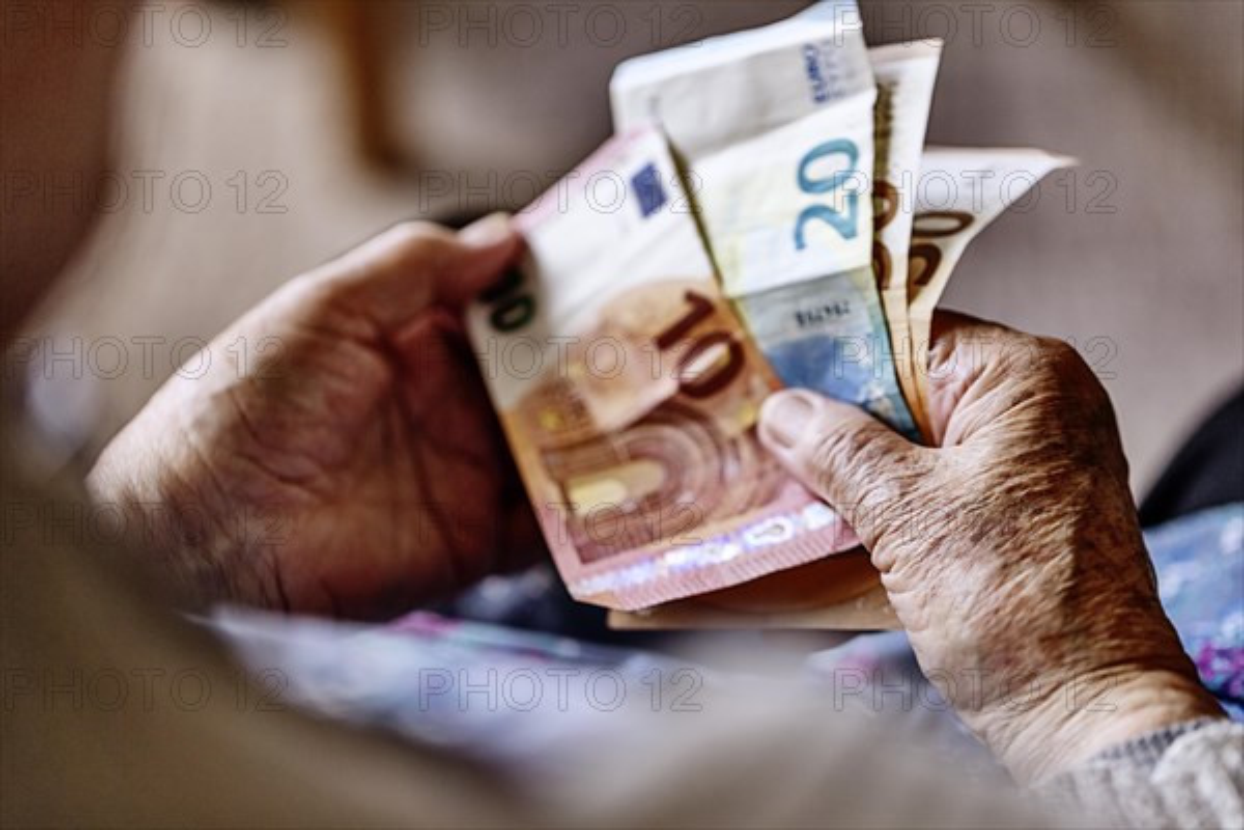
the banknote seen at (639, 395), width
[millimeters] 73 mm
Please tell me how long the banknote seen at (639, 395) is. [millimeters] 118 mm
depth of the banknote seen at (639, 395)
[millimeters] 644 mm
